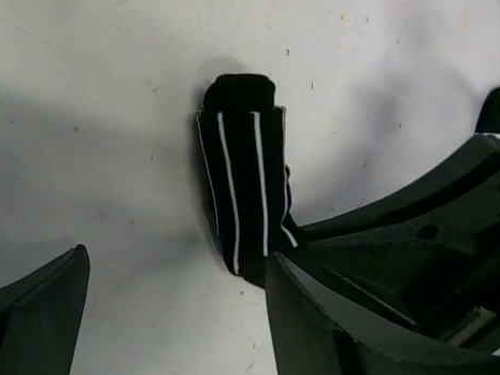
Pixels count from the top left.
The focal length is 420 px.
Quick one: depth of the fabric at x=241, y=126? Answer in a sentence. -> The z-distance from the camera to the fabric at x=241, y=126 is 159 millimetres.
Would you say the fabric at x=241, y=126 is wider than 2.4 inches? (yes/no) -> no
